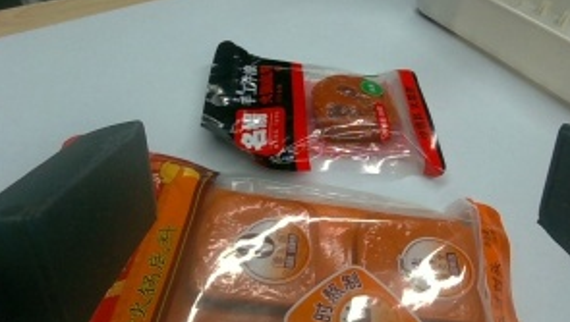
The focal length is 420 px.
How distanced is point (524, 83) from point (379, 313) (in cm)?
26.8

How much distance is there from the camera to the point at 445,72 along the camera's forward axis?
13.74 inches

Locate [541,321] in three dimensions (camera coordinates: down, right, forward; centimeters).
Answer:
(8.4, 13.4, 20.6)

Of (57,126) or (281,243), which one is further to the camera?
(57,126)

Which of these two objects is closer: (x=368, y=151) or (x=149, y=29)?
(x=368, y=151)

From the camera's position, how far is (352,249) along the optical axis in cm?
20.7

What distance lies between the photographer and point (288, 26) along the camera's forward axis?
0.38 meters

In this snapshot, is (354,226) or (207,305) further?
(354,226)

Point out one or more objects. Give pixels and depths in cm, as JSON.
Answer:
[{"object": "black-and-red snack packet", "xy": [317, 118], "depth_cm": 27.3}, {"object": "large orange packet", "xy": [337, 299], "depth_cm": 18.7}]

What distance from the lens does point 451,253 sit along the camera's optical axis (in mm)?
203

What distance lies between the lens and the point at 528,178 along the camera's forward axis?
0.27 m

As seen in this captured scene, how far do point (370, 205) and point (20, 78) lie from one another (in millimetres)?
256

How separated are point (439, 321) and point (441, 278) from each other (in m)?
0.02

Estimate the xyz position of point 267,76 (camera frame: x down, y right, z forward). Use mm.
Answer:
(-62, -12, 309)

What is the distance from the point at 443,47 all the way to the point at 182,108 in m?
0.24

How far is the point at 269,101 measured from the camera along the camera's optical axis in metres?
0.29

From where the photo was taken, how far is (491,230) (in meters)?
0.23

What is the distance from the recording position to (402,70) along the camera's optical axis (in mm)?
324
